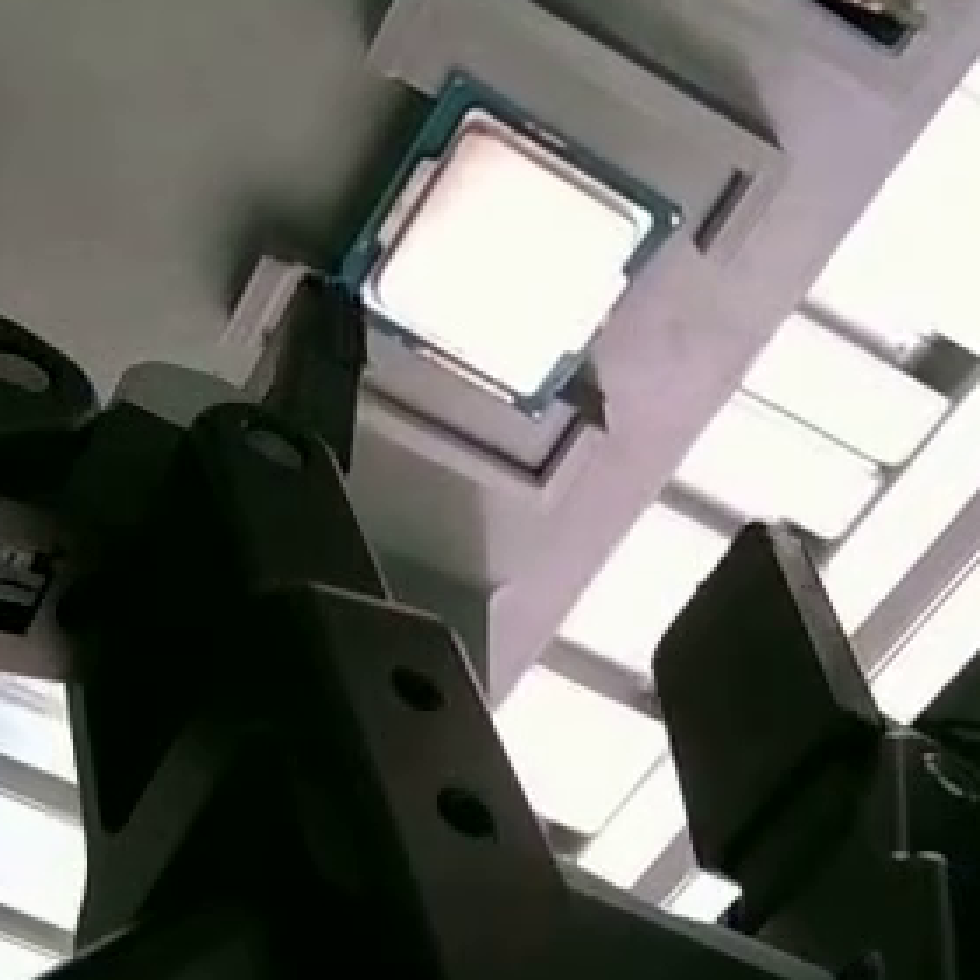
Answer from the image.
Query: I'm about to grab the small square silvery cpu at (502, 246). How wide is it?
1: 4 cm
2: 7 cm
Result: 1: 4 cm
